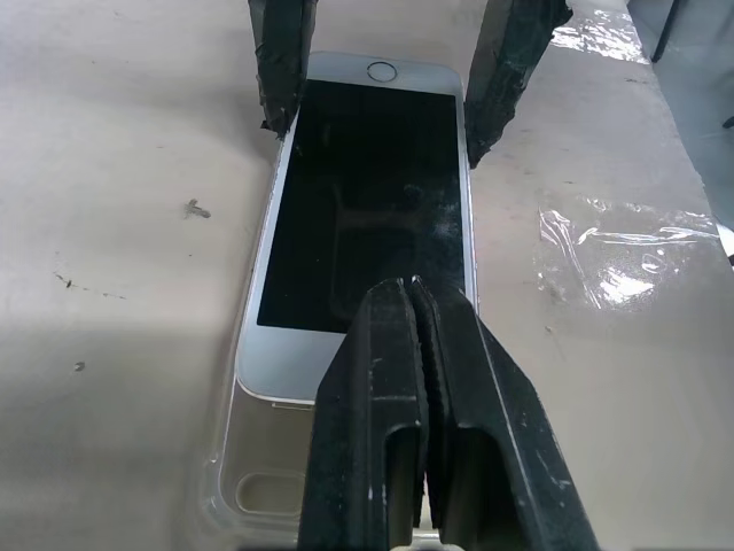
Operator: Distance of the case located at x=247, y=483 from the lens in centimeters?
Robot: 9.4 cm.
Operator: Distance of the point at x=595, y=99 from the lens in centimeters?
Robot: 18.3 cm.
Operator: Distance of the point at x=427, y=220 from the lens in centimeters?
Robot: 12.2 cm.
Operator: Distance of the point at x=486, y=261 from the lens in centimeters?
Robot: 13.2 cm.
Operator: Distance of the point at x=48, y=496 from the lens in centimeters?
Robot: 8.9 cm.
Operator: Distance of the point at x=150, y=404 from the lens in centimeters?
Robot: 10.1 cm.
